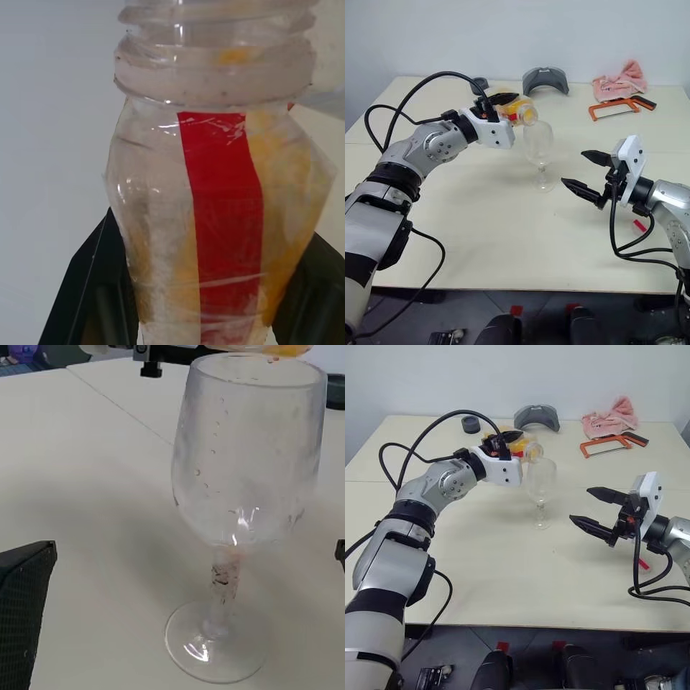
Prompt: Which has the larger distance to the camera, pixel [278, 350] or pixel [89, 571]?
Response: pixel [89, 571]

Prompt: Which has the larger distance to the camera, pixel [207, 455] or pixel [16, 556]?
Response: pixel [207, 455]

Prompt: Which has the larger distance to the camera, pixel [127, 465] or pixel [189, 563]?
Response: pixel [127, 465]

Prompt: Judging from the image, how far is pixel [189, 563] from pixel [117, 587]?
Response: 0.060 m

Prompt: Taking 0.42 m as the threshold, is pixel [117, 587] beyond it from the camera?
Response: no

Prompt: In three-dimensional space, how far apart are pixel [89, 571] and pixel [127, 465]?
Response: 0.165 m

